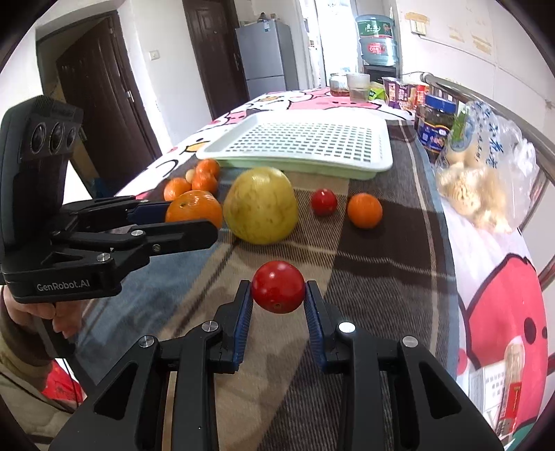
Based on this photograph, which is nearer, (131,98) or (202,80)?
(131,98)

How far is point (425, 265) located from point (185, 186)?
1.027 ft

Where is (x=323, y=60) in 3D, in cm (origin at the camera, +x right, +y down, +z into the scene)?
(72.0, -257.9, 238.9)

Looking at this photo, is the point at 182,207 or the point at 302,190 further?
the point at 302,190

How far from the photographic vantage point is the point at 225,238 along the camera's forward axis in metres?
0.232

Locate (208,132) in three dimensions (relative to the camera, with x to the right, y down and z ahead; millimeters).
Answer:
(-203, -300, 570)

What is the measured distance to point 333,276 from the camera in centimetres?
18.0

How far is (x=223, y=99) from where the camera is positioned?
2025mm

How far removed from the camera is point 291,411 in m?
0.106

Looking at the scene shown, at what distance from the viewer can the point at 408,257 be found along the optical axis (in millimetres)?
179

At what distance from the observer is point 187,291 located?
0.188 meters

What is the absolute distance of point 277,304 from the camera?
10.6cm

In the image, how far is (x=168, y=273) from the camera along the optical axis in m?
0.207

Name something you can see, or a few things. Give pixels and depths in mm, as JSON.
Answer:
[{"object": "red tomato", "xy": [277, 292], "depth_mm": 105}]

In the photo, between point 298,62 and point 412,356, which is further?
point 298,62

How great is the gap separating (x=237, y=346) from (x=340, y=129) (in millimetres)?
435

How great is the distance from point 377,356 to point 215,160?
1.091ft

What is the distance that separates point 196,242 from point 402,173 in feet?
0.995
